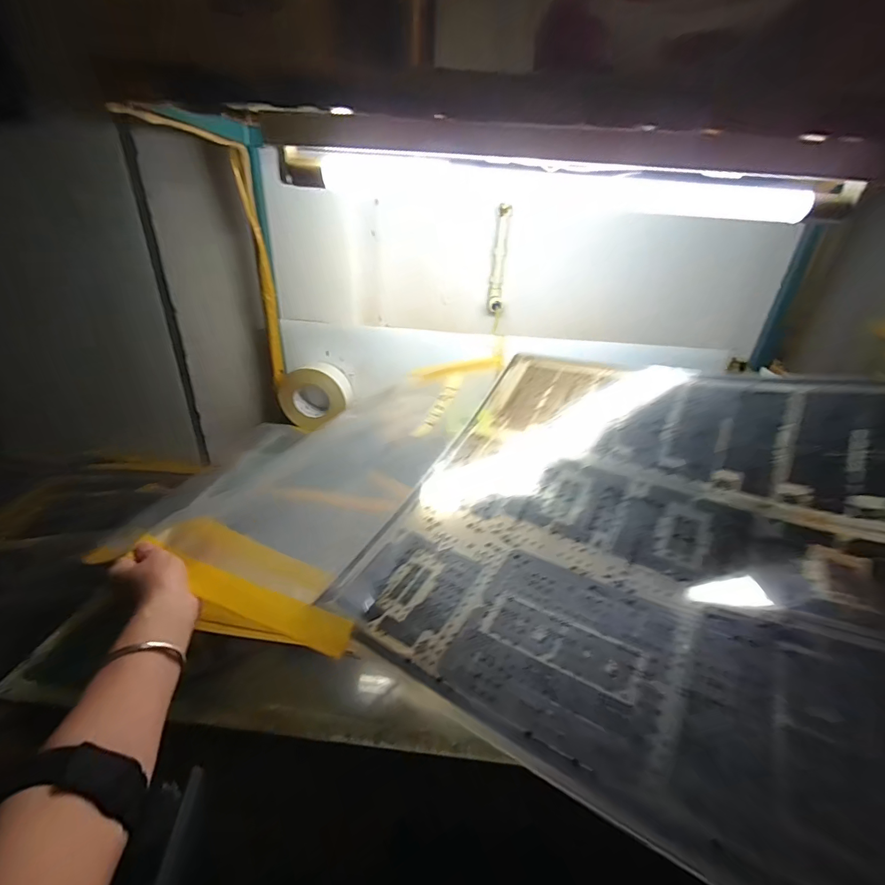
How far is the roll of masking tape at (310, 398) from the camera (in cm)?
88.7
